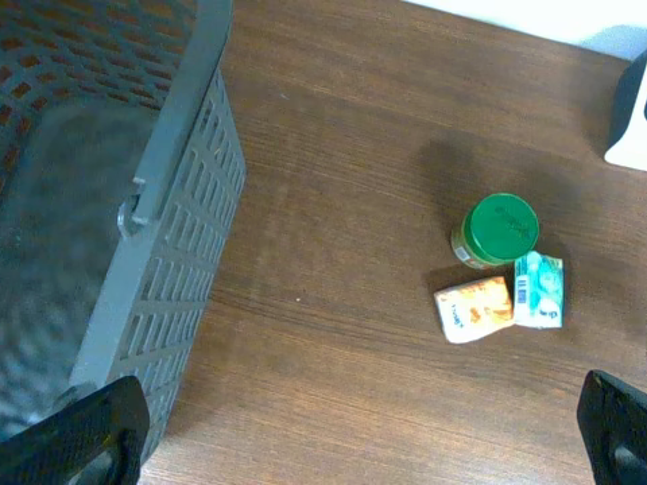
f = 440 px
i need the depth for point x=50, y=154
Around 20.3 in
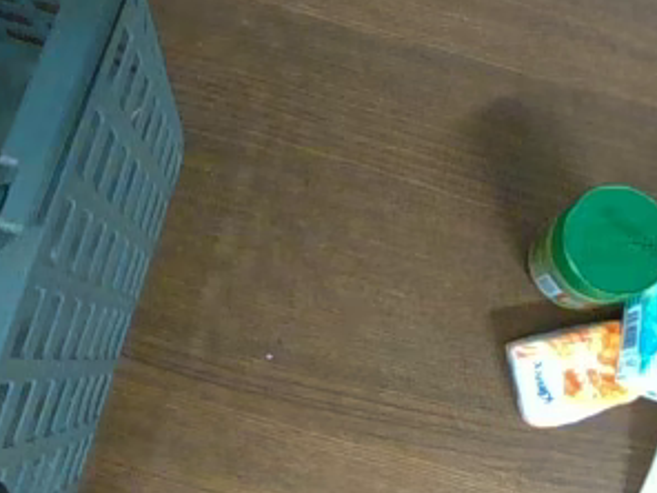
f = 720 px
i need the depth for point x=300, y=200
Around 19.9 in
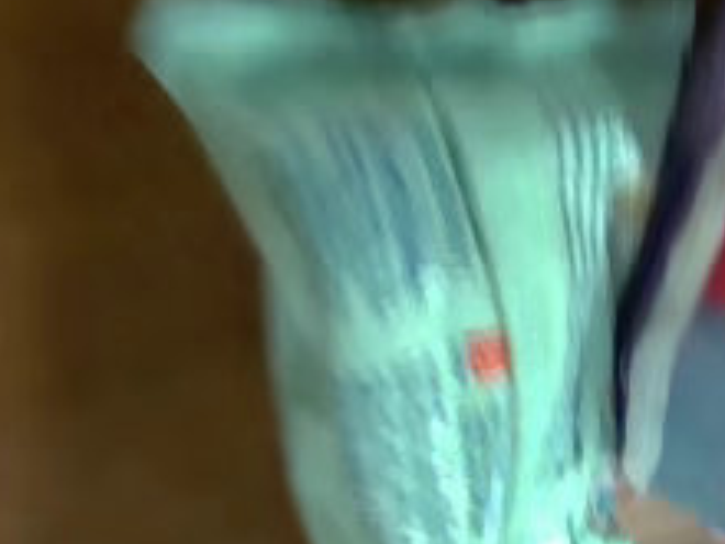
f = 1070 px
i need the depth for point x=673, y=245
Around 5.4 in
